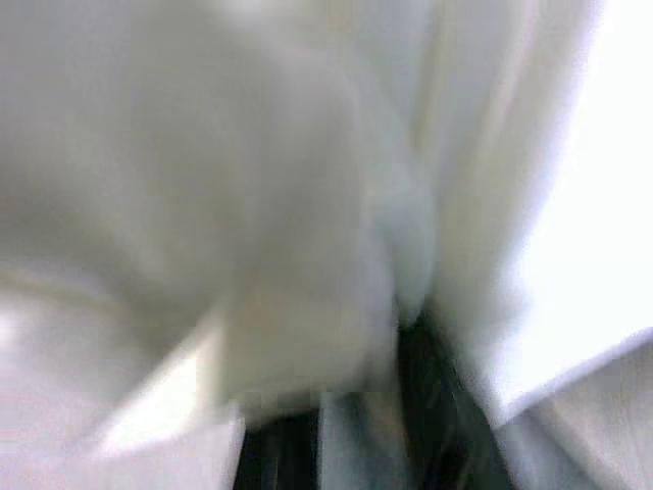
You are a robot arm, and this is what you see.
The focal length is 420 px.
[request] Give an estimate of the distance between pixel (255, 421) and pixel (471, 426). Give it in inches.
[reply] Around 1.4 inches.
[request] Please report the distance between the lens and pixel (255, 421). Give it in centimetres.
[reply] Around 6.6 centimetres.
